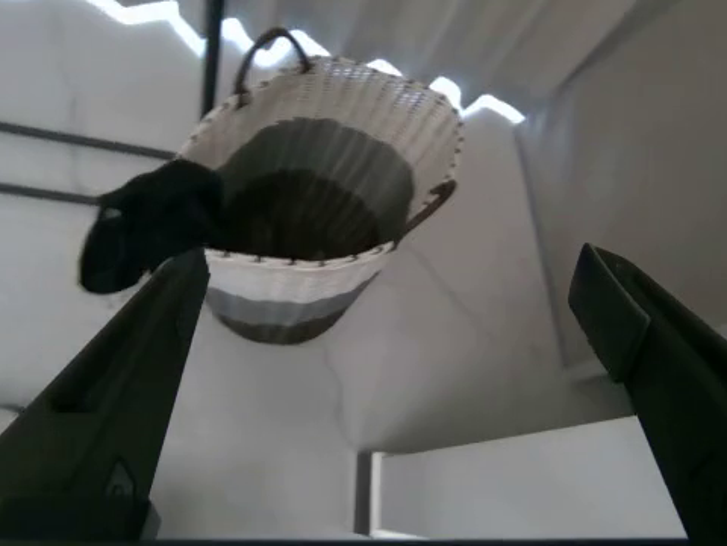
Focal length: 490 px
[INFO] deeper of point (49, 267) and point (476, 217): point (476, 217)
[INFO] point (512, 414) depth value: 121.1 cm
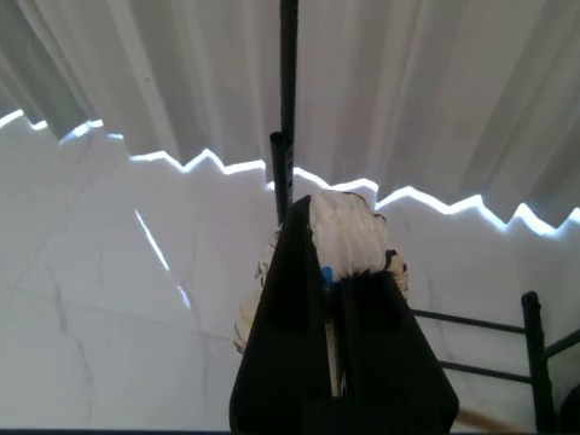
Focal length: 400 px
[INFO] deeper of point (139, 167) and point (452, 278): point (139, 167)
[INFO] point (179, 93) depth value: 129.5 cm
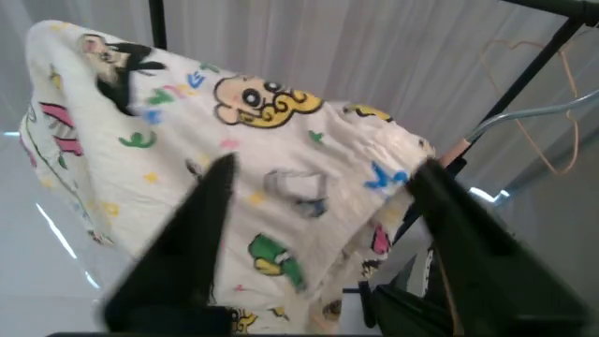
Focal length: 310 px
[INFO] deeper of point (557, 210) and point (255, 36): point (557, 210)
[INFO] point (266, 66) depth value: 114.2 cm
